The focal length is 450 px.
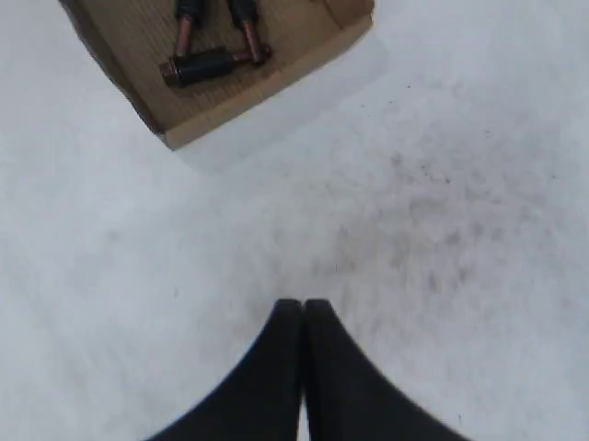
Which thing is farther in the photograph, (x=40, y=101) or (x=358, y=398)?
(x=40, y=101)

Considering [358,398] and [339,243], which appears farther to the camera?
[339,243]

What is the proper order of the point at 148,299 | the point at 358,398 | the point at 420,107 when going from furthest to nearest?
1. the point at 420,107
2. the point at 148,299
3. the point at 358,398

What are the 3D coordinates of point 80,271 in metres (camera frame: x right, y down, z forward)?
(-0.144, 0.048, 0.307)

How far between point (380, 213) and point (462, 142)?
92 millimetres

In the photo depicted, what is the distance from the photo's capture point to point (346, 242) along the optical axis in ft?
1.110

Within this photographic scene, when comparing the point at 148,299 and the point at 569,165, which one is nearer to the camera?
the point at 148,299

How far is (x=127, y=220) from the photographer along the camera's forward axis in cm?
31.8

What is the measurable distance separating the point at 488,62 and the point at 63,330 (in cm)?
38.1

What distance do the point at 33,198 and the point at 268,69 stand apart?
191 mm

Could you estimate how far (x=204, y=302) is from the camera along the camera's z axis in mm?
315

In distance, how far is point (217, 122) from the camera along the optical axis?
0.336 meters

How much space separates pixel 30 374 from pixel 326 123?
0.867 feet

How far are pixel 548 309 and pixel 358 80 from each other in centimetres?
23.1

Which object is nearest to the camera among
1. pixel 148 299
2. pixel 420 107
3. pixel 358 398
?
pixel 358 398

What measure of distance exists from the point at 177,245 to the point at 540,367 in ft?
0.929

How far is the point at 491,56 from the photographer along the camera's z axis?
1.265 feet

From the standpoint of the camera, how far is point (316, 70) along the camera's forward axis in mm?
360

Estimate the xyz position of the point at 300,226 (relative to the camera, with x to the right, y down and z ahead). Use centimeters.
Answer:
(0.4, 1.9, 33.5)

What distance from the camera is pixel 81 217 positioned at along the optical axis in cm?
31.4

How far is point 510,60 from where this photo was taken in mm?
387

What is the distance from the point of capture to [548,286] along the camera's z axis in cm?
35.6

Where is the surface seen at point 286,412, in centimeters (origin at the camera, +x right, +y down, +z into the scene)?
(-0.1, 3.1, 6.7)
